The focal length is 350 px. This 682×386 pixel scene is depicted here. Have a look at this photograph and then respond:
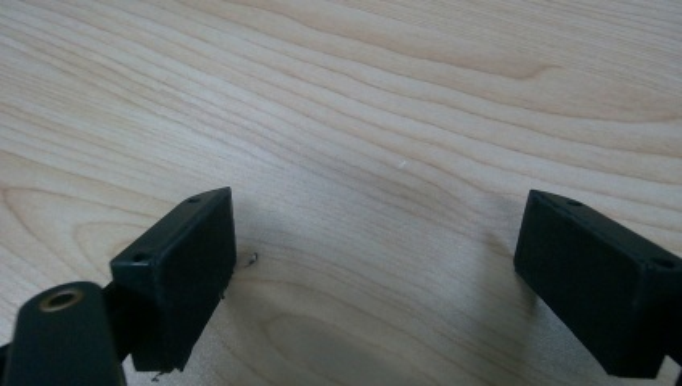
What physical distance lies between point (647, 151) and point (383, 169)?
9.0 centimetres

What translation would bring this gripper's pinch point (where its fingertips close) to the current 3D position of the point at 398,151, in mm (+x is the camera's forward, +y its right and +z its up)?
(6, 11, 20)

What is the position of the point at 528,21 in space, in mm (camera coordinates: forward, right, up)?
(148, 80, 73)

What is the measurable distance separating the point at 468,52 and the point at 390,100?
0.042 metres

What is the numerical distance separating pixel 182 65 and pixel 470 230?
0.124 metres

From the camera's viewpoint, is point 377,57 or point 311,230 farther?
point 377,57

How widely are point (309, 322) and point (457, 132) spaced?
0.080 meters

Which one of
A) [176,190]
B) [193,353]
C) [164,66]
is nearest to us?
[193,353]

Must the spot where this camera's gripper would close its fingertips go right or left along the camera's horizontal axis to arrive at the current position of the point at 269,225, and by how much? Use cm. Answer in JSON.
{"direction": "left", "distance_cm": 3.0}

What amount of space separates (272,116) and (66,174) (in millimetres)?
71

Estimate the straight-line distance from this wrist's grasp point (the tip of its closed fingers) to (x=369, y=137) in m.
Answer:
0.027

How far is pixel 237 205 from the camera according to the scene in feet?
0.360

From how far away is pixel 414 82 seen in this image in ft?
0.435

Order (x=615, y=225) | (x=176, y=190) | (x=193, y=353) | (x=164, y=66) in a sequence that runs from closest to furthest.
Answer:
(x=615, y=225) → (x=193, y=353) → (x=176, y=190) → (x=164, y=66)

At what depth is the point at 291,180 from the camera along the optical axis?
0.114 metres

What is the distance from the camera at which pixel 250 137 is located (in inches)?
4.80

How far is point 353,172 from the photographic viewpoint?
11.5cm

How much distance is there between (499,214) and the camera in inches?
4.23

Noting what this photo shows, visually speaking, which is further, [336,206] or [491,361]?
[336,206]

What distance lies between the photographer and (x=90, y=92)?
5.21 inches

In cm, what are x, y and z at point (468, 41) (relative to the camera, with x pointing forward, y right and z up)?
(14.3, 5.3, 6.2)

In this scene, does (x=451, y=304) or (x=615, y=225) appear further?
(x=451, y=304)

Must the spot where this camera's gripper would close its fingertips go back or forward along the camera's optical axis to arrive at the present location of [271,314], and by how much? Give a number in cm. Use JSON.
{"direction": "back", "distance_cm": 1.8}

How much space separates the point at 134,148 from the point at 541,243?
12.7 cm

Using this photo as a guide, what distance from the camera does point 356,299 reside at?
9.6 cm

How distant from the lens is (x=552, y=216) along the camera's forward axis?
7.7 cm

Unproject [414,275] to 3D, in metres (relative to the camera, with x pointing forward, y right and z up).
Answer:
(0.099, 0.021, -0.024)
